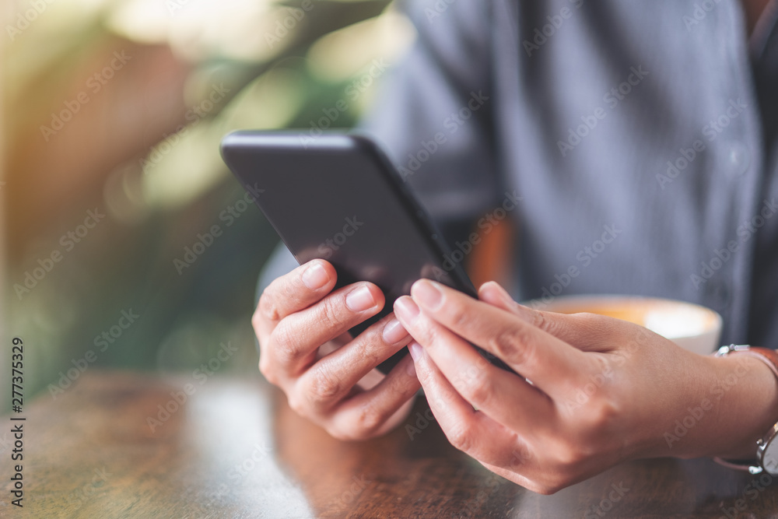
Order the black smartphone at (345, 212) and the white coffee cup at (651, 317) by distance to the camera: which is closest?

That would be the black smartphone.

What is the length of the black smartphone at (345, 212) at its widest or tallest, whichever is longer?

Probably 13.4 centimeters.

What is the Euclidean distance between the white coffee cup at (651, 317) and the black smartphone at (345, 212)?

My estimate is 19.5 centimeters.

